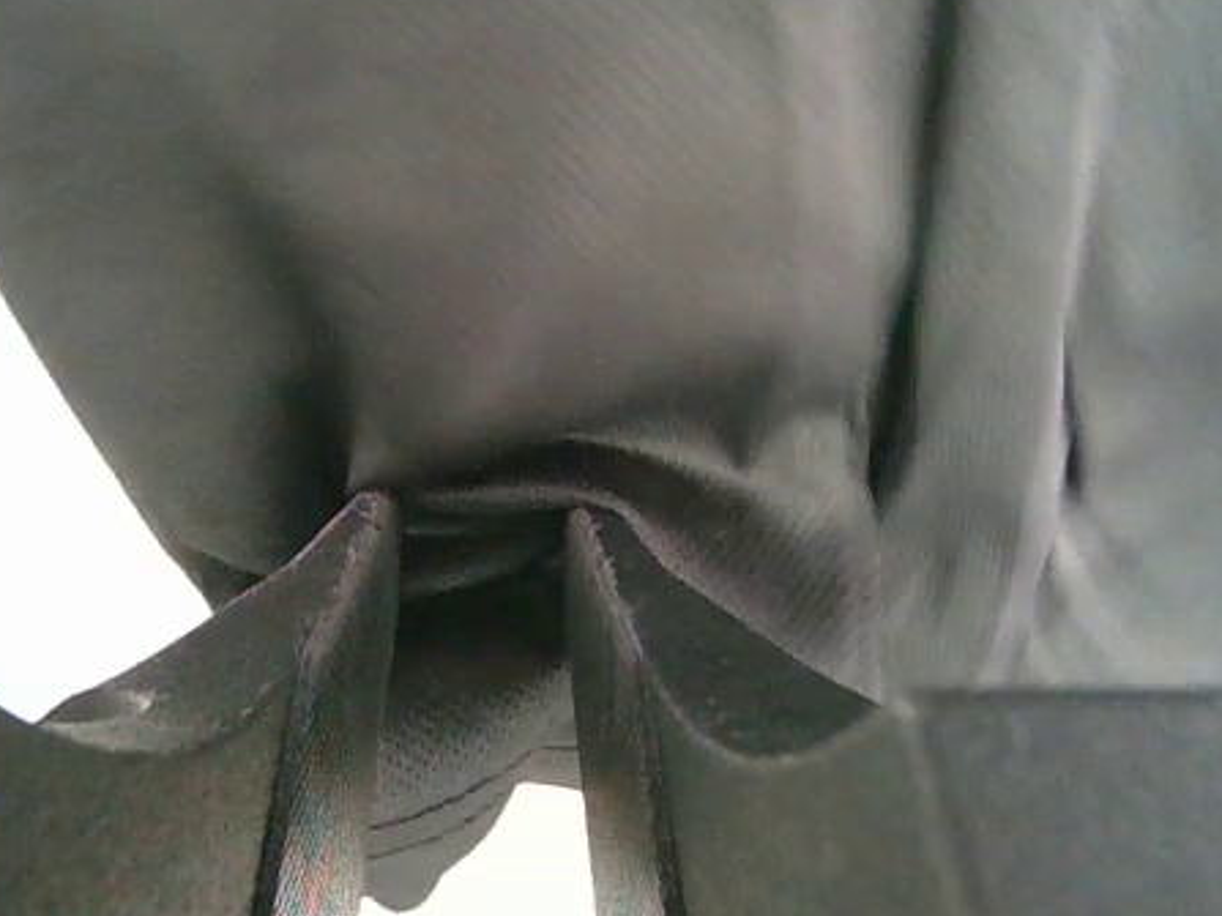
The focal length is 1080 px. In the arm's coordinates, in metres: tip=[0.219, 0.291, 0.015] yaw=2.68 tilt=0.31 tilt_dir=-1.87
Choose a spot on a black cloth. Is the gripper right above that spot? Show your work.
Black cloth: pixel (775, 129)
Spot straight below the gripper: (477, 505)
Gap right in the picture ≈ 0.032 m
Gap up in the picture ≈ 0.057 m
Picture right, in the arm's axes = (cos(yaw), sin(yaw)) = (cos(2.68), sin(2.68)) = (-0.895, 0.445)
Picture up, in the arm's axes = (-sin(yaw), cos(yaw)) = (-0.445, -0.895)
Move = gap right × picture right + gap up × picture up = 0.032 × (-0.895, 0.445) + 0.057 × (-0.445, -0.895) = (-0.054, -0.037) m
Target = tip + move = (0.219, 0.291) + (-0.054, -0.037) = (0.165, 0.254) m
Length of the move = √((-0.054)² + (-0.037)²) = 0.065 m
Lined up (within 0.02 m)? 0.065 ≥ 0.02, so no
